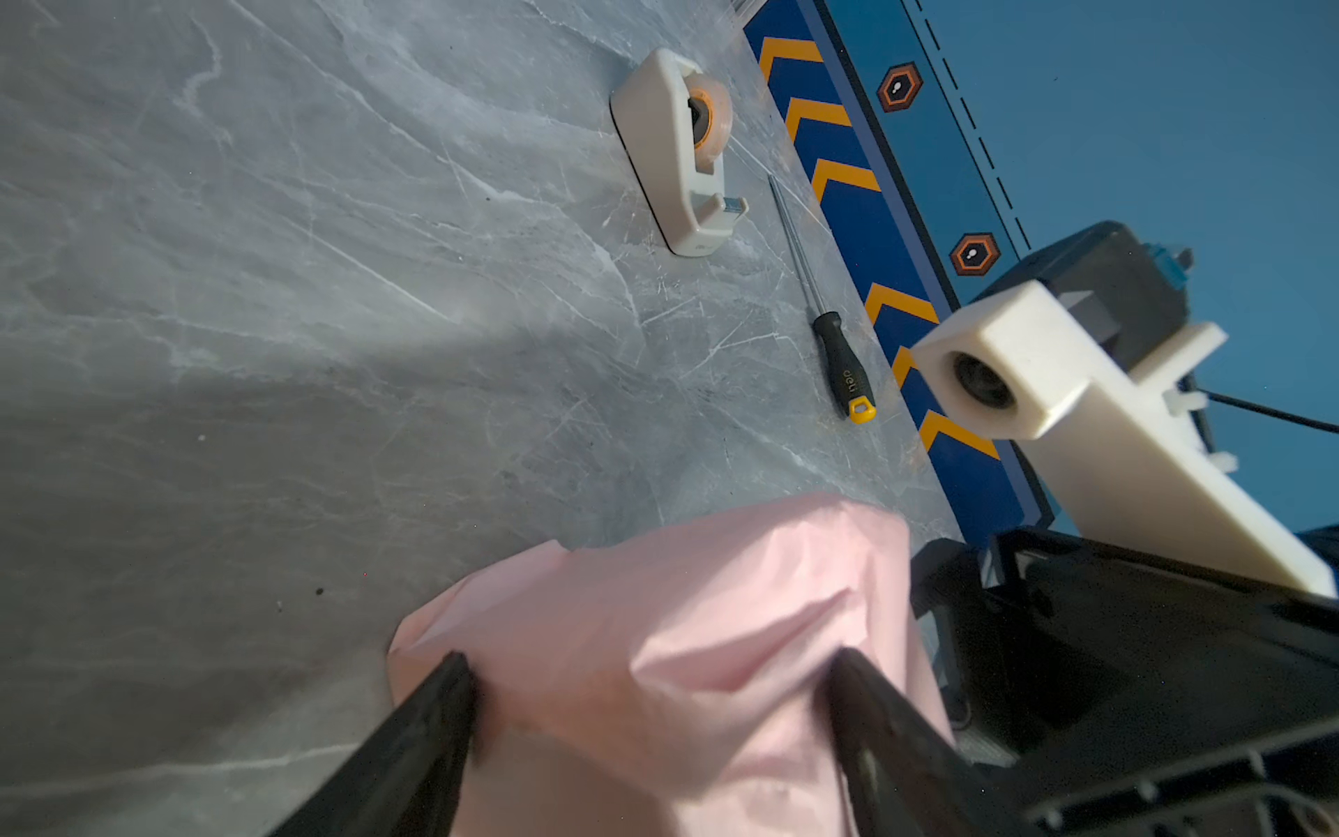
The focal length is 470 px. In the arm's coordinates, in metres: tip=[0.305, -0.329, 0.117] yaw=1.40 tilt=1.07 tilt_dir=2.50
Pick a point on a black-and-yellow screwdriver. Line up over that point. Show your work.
Black-and-yellow screwdriver: at (848, 381)
Spot straight below the gripper: (649, 681)
Offset right in the image ~ 0.298 m
Offset up in the image ~ 0.200 m
Image right, in the arm's axes = (cos(yaw), sin(yaw)) = (cos(1.40), sin(1.40)) = (0.170, 0.985)
Image up, in the arm's axes = (-sin(yaw), cos(yaw)) = (-0.985, 0.170)
Move = offset right * image right + offset up * image up = 0.298 * (0.170, 0.985) + 0.200 * (-0.985, 0.170) = (-0.146, 0.328) m
New position = tip + move = (0.305, -0.329) + (-0.146, 0.328) = (0.159, -0.001) m
Length of the move = sqrt((-0.146)**2 + 0.328**2) = 0.359 m
Lined up before the move (within 0.02 m)? 0.359 >= 0.02, so no
